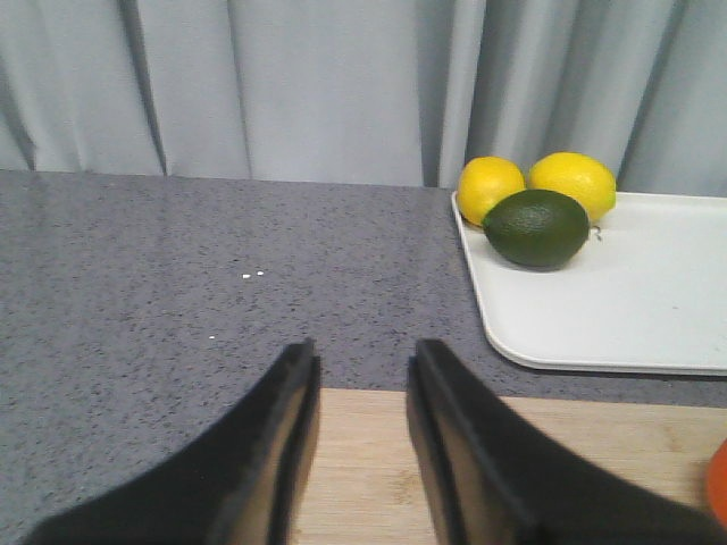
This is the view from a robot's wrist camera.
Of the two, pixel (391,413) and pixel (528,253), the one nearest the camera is pixel (391,413).
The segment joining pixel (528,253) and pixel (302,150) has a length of 26.5cm.
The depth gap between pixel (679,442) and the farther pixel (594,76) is 27.9cm.
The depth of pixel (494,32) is 56.9cm.
